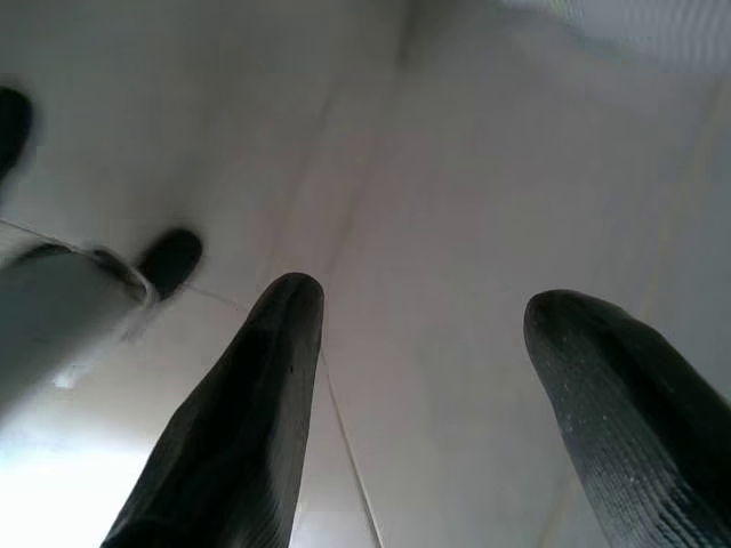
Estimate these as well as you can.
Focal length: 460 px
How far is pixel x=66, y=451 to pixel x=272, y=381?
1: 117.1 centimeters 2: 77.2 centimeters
2: 77.2 centimeters
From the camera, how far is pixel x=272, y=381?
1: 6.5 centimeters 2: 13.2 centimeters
1: 6.5 centimeters
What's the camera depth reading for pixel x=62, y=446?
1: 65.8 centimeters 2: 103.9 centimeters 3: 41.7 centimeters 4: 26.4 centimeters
1: 65.8 centimeters
